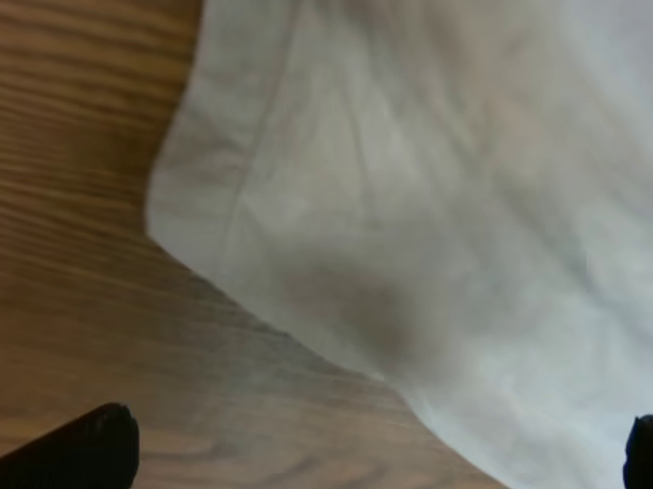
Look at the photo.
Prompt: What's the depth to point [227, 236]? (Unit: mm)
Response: 200 millimeters

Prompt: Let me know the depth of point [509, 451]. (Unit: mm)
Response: 223 millimeters

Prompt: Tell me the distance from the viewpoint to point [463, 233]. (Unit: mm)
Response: 193 millimeters

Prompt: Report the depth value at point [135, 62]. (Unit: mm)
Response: 183 millimeters

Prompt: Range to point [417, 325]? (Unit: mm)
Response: 206 millimeters

